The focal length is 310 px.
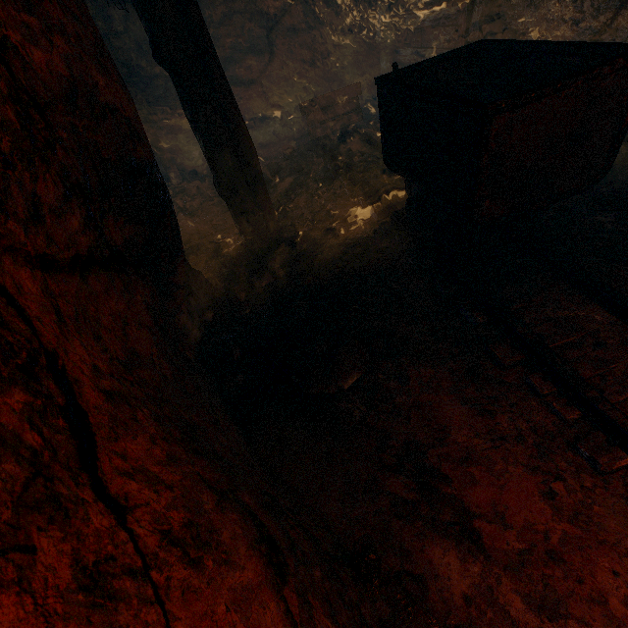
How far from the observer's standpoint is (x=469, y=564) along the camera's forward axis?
151cm

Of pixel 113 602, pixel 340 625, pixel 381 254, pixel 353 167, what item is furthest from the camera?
pixel 353 167

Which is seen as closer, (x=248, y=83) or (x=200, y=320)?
(x=200, y=320)

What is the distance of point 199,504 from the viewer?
3.63 ft

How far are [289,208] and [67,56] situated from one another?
3.67m

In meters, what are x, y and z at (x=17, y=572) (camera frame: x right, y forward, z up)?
(-0.55, 0.58, -0.48)

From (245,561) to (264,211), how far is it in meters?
3.60

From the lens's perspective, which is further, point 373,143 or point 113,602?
point 373,143

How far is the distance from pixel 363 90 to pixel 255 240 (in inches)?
251

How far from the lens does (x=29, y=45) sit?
128 cm

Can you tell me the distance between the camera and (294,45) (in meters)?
6.73

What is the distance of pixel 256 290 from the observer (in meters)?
3.71

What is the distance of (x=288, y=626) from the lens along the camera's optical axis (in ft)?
3.29

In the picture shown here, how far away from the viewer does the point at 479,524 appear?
163 centimetres

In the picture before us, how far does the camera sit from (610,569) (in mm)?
1388

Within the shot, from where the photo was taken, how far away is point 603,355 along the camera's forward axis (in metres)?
2.07

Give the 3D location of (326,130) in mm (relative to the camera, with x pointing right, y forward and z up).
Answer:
(236, 6047, 3543)

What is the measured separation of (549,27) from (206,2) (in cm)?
597

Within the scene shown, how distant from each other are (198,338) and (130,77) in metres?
6.39

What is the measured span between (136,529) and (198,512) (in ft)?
0.80

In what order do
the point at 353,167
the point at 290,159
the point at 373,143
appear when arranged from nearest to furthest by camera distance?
the point at 353,167 < the point at 373,143 < the point at 290,159

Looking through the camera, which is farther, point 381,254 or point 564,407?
point 381,254

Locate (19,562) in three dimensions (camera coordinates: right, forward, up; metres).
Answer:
(-0.56, 0.59, -0.47)
